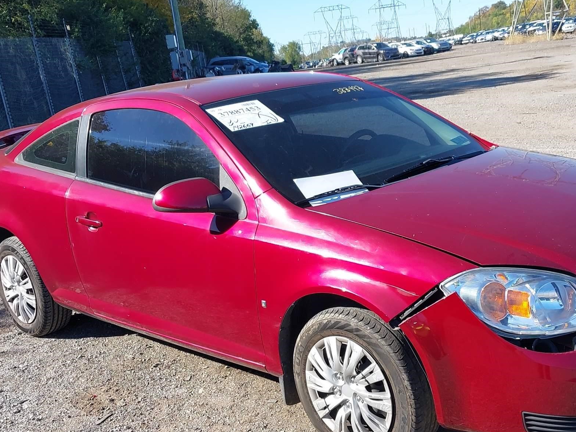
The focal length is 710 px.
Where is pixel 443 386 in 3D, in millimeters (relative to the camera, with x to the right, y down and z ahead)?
(634, 698, 2848)

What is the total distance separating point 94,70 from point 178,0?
21777 mm

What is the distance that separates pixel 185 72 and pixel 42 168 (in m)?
21.6

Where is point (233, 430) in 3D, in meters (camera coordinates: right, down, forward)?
(-0.28, 1.11, 3.69)

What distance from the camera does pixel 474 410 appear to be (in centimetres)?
280

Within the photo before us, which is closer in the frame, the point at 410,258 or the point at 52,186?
the point at 410,258

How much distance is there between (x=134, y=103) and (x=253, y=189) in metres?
1.23

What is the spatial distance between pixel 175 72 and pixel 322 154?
23.2 metres

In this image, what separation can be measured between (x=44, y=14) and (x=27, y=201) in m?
17.3

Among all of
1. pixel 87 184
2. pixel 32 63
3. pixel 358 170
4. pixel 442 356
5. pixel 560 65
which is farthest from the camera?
pixel 560 65

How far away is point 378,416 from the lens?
3.08m

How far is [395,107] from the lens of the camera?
460 cm

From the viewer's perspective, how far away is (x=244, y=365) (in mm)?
3735

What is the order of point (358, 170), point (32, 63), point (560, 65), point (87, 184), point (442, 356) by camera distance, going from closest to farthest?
1. point (442, 356)
2. point (358, 170)
3. point (87, 184)
4. point (32, 63)
5. point (560, 65)

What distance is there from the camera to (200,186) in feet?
11.6

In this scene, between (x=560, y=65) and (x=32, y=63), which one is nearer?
(x=32, y=63)

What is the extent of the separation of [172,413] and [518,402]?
2.02 metres

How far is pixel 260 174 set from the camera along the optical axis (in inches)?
141

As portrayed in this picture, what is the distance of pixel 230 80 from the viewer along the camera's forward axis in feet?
15.0

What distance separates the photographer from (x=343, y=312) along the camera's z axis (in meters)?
3.09

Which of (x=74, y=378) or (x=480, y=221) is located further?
(x=74, y=378)

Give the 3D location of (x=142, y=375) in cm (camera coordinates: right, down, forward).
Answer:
(-89, 98, 446)

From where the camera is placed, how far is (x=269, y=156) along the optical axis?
3.69 metres
